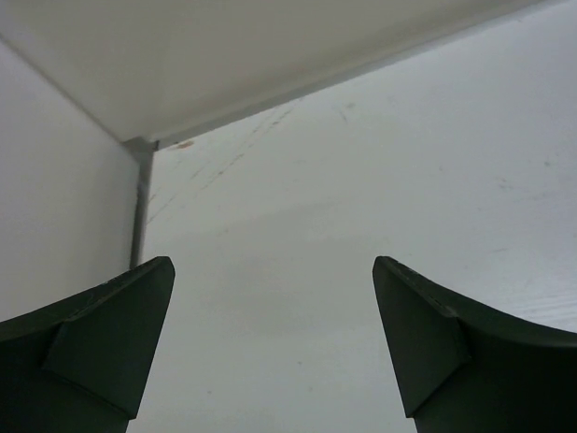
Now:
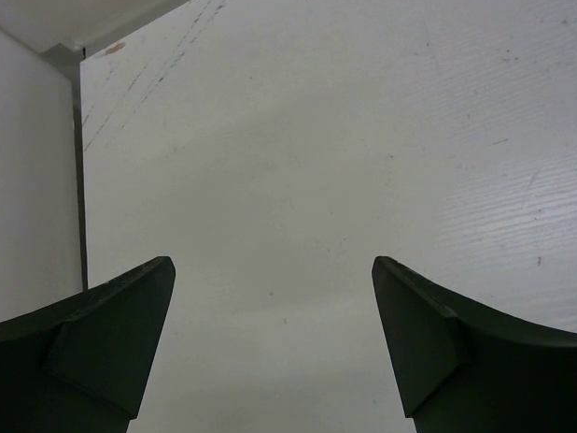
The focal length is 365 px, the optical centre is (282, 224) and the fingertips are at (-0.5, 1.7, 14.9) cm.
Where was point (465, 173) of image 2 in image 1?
[471, 273]
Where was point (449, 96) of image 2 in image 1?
[458, 211]
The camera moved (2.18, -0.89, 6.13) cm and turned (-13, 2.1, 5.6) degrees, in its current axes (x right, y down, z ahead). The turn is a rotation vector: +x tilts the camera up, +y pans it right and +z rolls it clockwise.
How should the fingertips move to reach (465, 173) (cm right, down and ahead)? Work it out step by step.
In image 1: (471, 273)
Lens distortion: small, but the point shifts too little to triangulate reliably
Depth ≈ 26.4 cm
Right of the camera = (x - centre x) · depth / focal length = (465 - 282) · 26.4 / 365 = 13.2 cm
Down from the camera = (y - centre y) · depth / focal length = (173 - 224) · 26.4 / 365 = -3.7 cm
Offset = (right, down, depth) - fingertips = (13.2, -3.7, 26.4) - (-0.5, 1.7, 14.9) = (13.7, -5.4, 11.5) cm
If I closed now, would that point be between the fingertips? no
